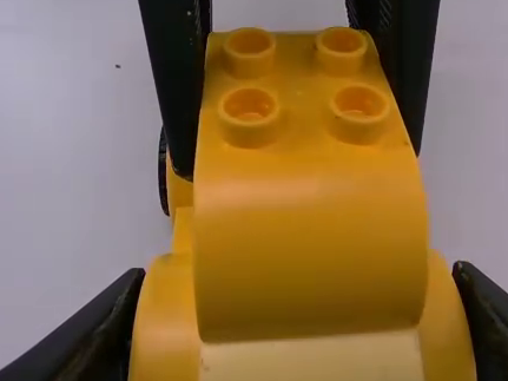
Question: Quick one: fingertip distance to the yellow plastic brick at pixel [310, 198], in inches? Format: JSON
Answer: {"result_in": 1.5}

